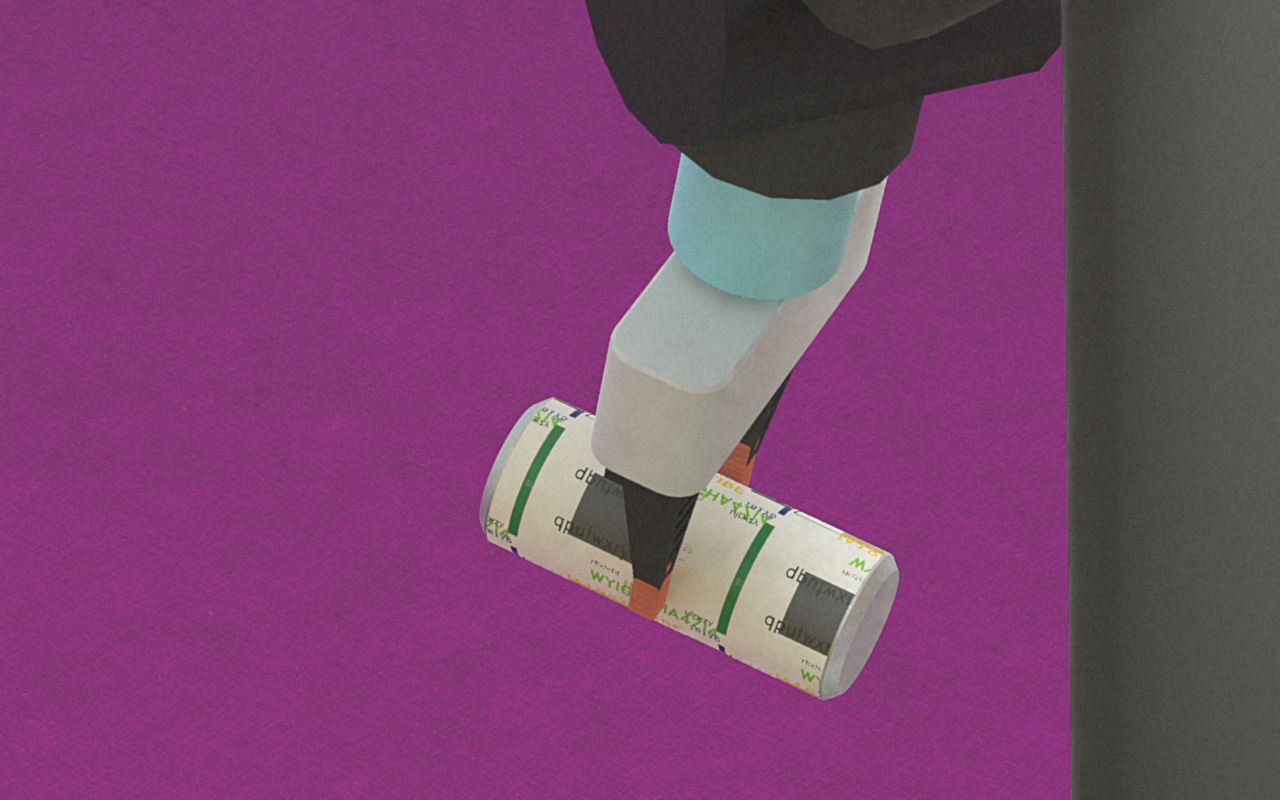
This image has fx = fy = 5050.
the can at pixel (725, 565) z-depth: 5.4 ft
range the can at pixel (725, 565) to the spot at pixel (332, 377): 7.2 ft
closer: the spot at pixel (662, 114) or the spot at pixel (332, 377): The spot at pixel (662, 114)
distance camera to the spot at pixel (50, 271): 13.0 ft
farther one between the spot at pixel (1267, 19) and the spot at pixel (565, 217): The spot at pixel (565, 217)
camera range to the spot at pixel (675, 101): 4.8 ft
